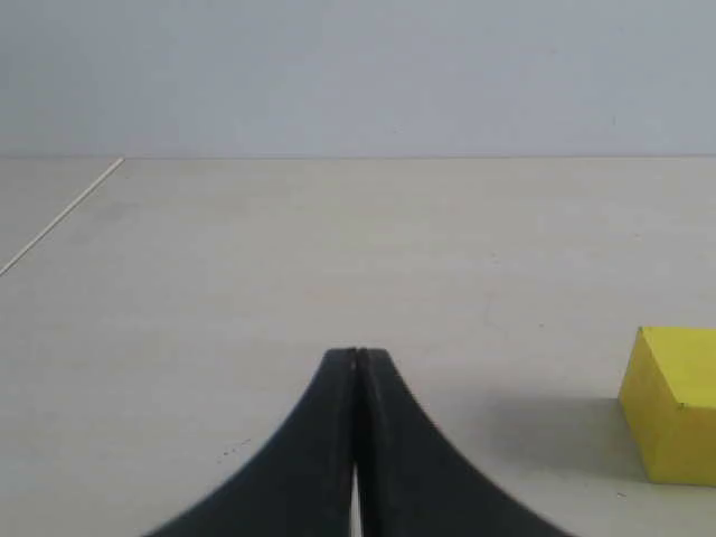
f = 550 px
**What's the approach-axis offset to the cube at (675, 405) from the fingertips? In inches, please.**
4.9

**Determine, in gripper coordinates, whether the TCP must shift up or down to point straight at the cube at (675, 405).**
down

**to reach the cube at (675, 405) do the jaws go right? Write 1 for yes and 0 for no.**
1

